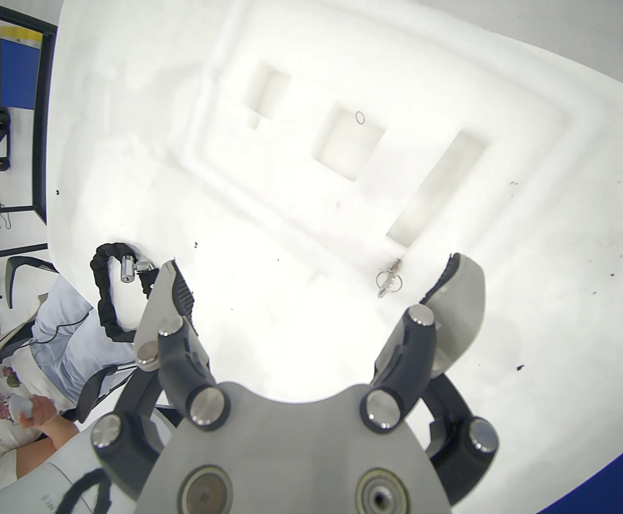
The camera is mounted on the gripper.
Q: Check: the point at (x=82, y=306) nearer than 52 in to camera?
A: Yes.
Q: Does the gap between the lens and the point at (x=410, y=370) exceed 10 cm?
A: No.
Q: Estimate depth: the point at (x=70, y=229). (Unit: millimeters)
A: The camera is 474 mm from the point at (x=70, y=229).
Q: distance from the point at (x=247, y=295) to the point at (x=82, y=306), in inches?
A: approx 27.9 in
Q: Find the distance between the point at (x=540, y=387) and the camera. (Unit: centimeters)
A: About 19.9 cm.
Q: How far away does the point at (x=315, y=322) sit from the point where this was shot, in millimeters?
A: Maybe 283 mm.
